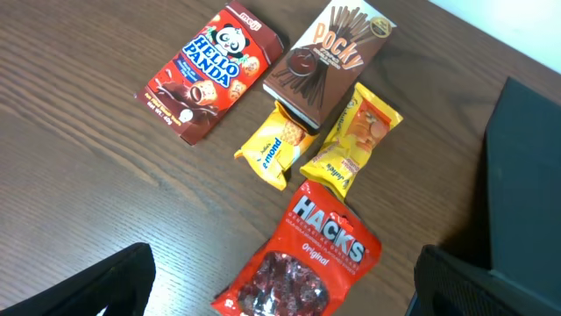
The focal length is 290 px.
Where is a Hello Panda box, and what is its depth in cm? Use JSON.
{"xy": [189, 95], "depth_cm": 27.3}
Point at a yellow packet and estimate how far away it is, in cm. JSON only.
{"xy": [369, 118], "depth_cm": 30.0}
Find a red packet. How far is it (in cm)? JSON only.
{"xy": [296, 277], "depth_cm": 28.0}
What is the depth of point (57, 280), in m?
0.284
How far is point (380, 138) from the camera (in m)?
0.306
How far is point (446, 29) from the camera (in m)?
0.354
